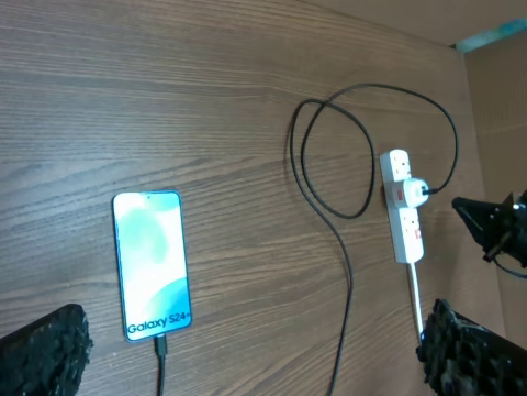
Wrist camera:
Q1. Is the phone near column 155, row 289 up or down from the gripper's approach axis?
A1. down

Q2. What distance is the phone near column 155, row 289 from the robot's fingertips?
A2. 32.8 cm

